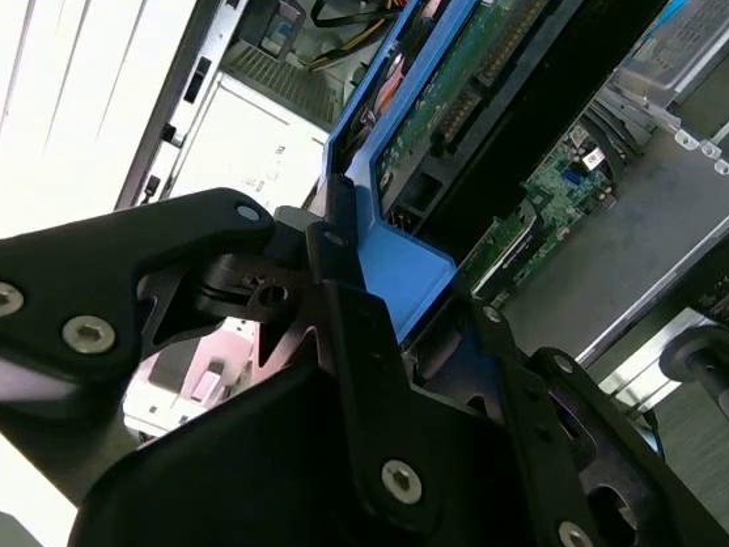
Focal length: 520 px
Query: Need depth of the surface at (448,93) from the camera.
Result: 5.4 in
Query: From the viewpoint of this shot, is the surface at (43,309) under 2 in away? Return a boolean.
Result: False
Query: Check whether the surface at (412,325) lies at a greater depth than the surface at (407,518). Return a boolean.
Result: True
Query: Find the depth of the surface at (636,115).
Result: 17.9 in
Query: Determine whether the surface at (681,496) is located at a distance greater than 6.5 in from the camera. Return a boolean.
Result: False
